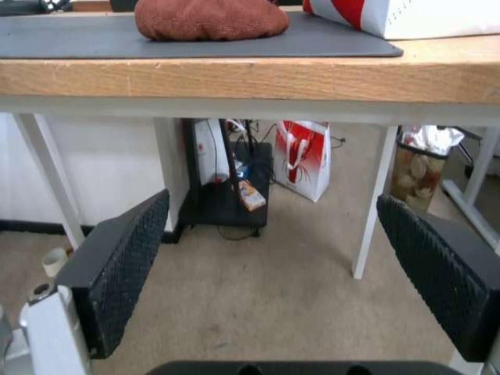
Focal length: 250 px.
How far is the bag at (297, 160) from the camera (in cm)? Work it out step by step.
True size ≈ 29.9 cm
Edge pixels: (274, 159), (329, 162)
Apparent size = √((329 − 274)² + (162 − 159)²) = 55 px
Distance = focal length × true size / apparent size = 250 × 29.9 / 55 = 135.9 cm
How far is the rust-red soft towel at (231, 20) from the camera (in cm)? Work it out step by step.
True size ≈ 15.5 cm
Edge pixels: (135, 20), (288, 20)
Apparent size = 288 − 135 = 153 px
Distance = focal length × true size / apparent size = 250 × 15.5 / 153 = 25.3 cm
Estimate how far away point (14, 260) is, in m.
1.152
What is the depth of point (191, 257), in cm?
112.1
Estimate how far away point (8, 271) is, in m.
1.112
